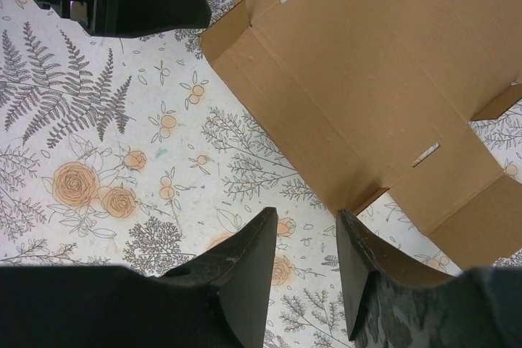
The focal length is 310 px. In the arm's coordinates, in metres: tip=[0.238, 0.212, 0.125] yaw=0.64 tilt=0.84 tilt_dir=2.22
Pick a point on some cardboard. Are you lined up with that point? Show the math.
Cardboard: pixel (362, 79)
Where the gripper would land if lowered straight down: (308, 193)
Error right in the image ≈ 0.047 m
Error up in the image ≈ 0.096 m
Image right, in the arm's axes = (cos(yaw), sin(yaw)) = (cos(0.64), sin(0.64)) = (0.802, 0.597)
Image up, in the arm's axes = (-sin(yaw), cos(yaw)) = (-0.597, 0.802)
Move = error right × image right + error up × image up = 0.047 × (0.802, 0.597) + 0.096 × (-0.597, 0.802) = (-0.020, 0.105) m
New position = tip + move = (0.238, 0.212) + (-0.020, 0.105) = (0.218, 0.317) m
Distance to move = √((-0.020)² + 0.105²) = 0.107 m
Lined up (within 0.02 m)? 0.107 ≥ 0.02, so no
